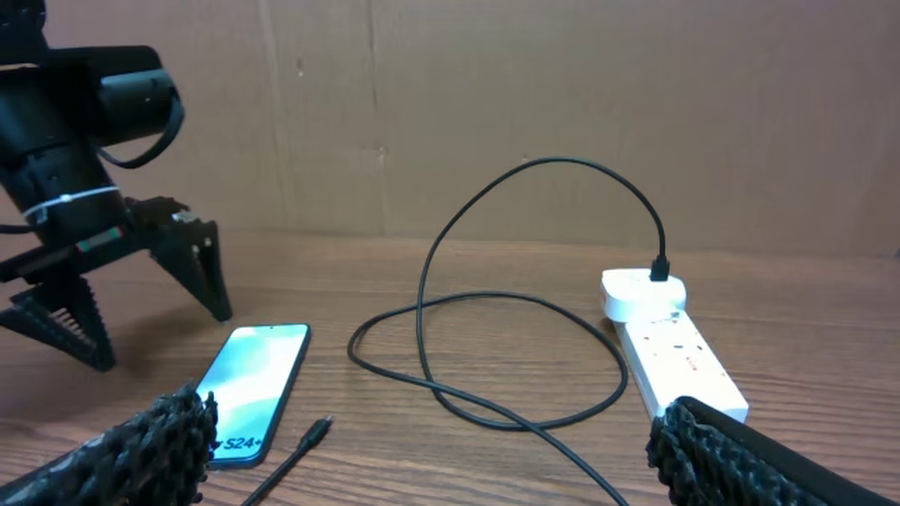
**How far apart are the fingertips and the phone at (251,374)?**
Roughly 0.329 m.

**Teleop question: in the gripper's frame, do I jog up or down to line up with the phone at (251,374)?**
Down.

